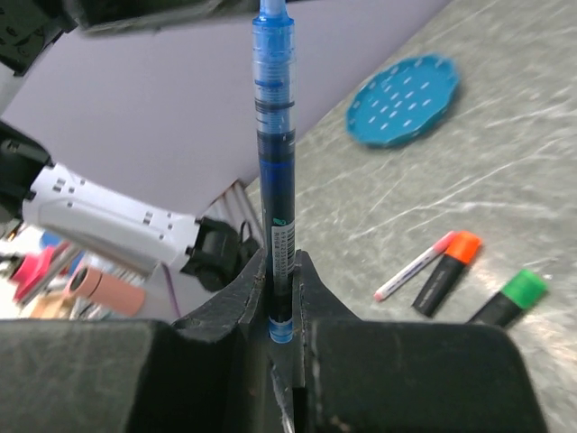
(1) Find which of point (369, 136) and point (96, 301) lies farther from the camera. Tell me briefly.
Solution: It would be point (96, 301).
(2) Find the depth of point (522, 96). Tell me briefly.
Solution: The depth is 475 mm.
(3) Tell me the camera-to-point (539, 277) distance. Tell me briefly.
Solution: I'd estimate 349 mm.
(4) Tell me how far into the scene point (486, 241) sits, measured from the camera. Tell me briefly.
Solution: That's 400 mm.
